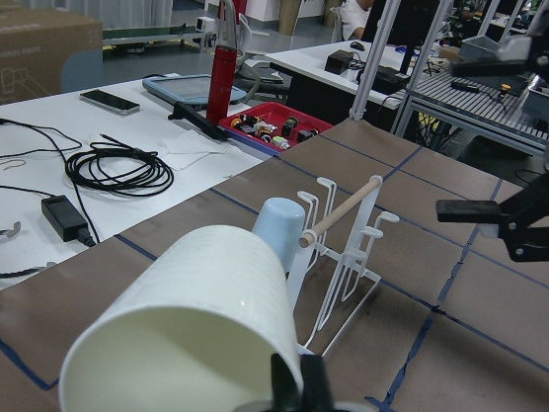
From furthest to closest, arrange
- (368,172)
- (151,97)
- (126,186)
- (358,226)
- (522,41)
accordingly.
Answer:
1. (151,97)
2. (368,172)
3. (126,186)
4. (358,226)
5. (522,41)

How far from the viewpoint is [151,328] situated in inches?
7.56

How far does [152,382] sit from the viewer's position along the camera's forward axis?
0.589 ft

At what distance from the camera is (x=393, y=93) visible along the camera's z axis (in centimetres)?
203.8

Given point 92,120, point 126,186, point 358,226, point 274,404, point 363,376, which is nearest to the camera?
point 274,404

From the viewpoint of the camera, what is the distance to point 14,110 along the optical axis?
118.0 cm

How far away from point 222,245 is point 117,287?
1.674ft

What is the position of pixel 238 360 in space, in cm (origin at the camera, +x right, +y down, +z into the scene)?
(-1.5, 6.6, 19.3)

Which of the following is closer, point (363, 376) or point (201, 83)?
point (363, 376)

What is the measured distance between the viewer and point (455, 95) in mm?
1958

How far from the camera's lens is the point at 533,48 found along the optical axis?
0.284m

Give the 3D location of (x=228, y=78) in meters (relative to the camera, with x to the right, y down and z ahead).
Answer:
(-0.131, -0.364, 1.313)

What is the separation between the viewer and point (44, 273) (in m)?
0.628

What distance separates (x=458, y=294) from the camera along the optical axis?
80.0 centimetres

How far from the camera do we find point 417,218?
3.270 ft

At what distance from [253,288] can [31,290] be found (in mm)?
548

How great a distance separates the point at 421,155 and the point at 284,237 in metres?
0.844

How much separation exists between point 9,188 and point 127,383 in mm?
872

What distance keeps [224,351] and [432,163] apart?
119.5cm

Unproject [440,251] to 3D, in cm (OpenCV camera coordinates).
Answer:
(32.9, 9.0, 90.5)

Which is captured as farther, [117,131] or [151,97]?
[151,97]

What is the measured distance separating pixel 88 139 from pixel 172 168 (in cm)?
22.9

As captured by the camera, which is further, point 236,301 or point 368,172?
point 368,172
